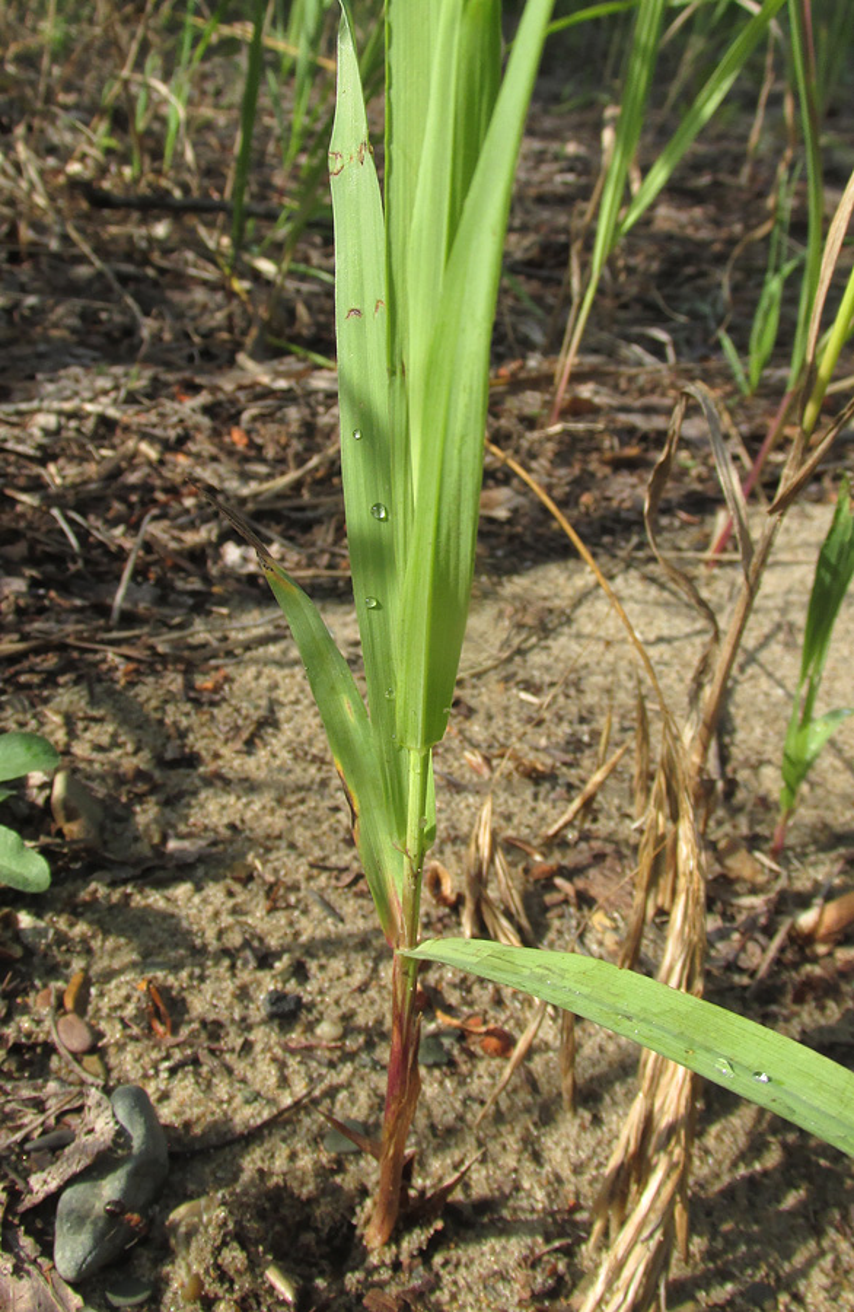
Give an estimate of the overall length of the pebble @ (112,1187). Reply in plain English.
Best guess, 0.030m.
If I drew a straight line from the brown stalk @ (397,1104) to the dry grass stem @ (515,1059), how long would it be? Reply in plain English.
Best guess: 0.033m.
I'm about to grab the brown stalk @ (397,1104). How wide is it? Reply in plain English.
Close to 0.005m.
Can you estimate how wide the dry grass stem @ (515,1059) actually is? Reply in plain English.
My estimate is 0.002m.
